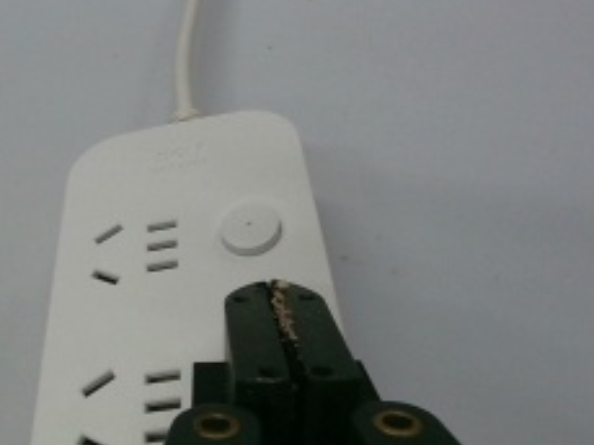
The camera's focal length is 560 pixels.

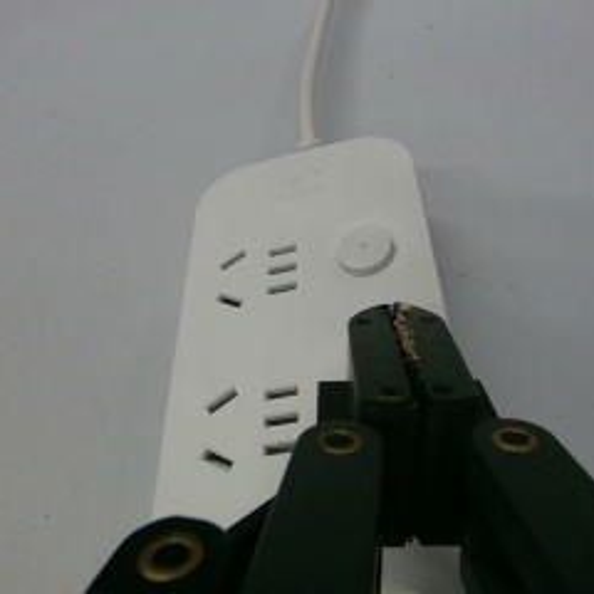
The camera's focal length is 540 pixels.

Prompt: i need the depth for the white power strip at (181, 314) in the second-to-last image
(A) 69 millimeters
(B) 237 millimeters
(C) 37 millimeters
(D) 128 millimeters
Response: (D)

